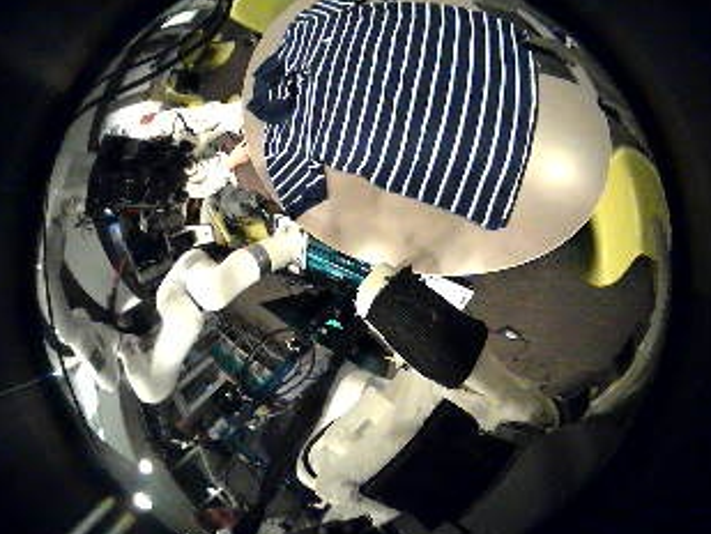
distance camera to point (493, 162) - 19.3 centimeters
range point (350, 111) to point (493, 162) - 25.8 centimeters
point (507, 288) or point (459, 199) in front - Point (459, 199)
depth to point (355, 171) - 29.6 centimeters
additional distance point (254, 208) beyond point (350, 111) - 112.4 centimeters
